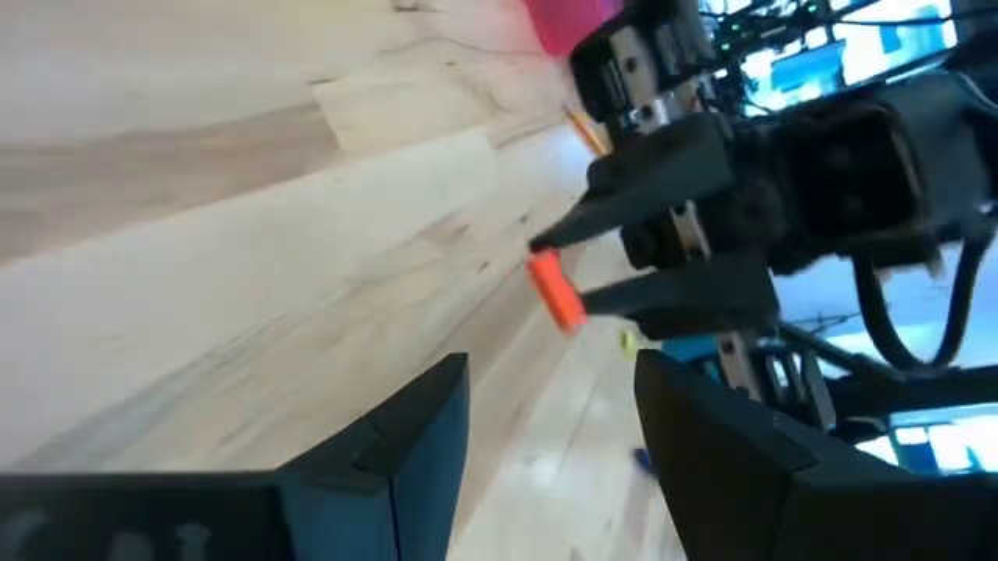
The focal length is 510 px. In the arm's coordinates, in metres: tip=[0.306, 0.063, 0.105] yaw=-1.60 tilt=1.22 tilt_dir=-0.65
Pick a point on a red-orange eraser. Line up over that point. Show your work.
Red-orange eraser: pixel (559, 295)
Where the gripper would land: (243, 436)
Error right in the picture ~ 0.011 m
Error up in the picture ~ 0.025 m
Picture right, in the arm's axes = (cos(yaw), sin(yaw)) = (cos(-1.60), sin(-1.60)) = (-0.029, -1.000)
Picture up, in the arm's axes = (-sin(yaw), cos(yaw)) = (1.000, -0.029)
Move = error right * picture right + error up * picture up = 0.011 * (-0.029, -1.000) + 0.025 * (1.000, -0.029) = (0.025, -0.012) m
Goal = tip + move = (0.306, 0.063) + (0.025, -0.012) = (0.331, 0.051) m
Distance to move = sqrt(0.025**2 + (-0.012)**2) = 0.028 m
Lined up to begin with (within 0.02 m)? 0.028 >= 0.02, so no
